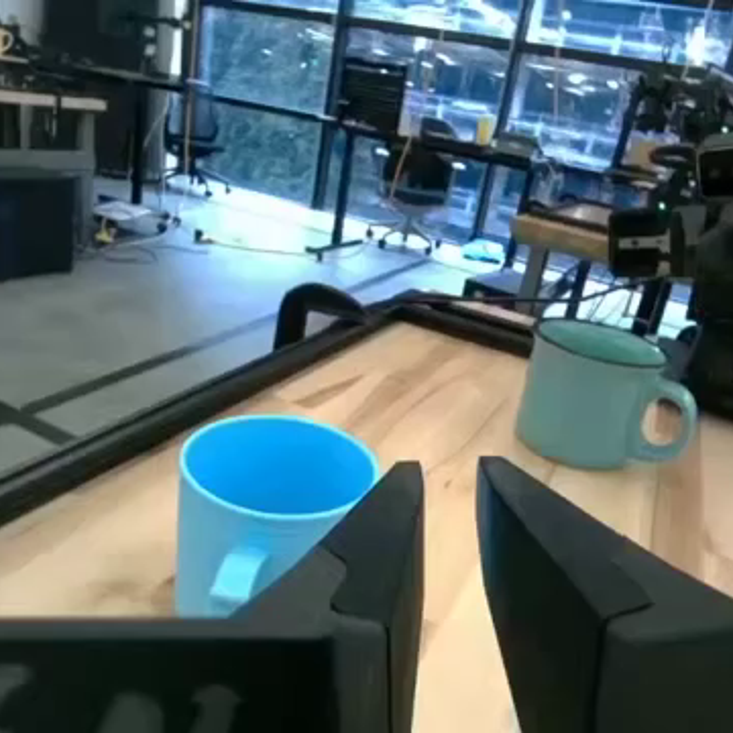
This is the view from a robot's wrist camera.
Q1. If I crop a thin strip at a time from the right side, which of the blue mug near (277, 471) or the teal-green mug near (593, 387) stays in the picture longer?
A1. The blue mug.

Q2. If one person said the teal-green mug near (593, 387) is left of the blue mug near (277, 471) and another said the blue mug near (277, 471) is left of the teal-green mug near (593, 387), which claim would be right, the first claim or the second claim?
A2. The second claim.

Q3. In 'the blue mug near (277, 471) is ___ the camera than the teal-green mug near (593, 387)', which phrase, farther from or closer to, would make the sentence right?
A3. Closer to.

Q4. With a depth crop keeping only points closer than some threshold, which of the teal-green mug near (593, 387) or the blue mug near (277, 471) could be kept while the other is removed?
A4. The blue mug.

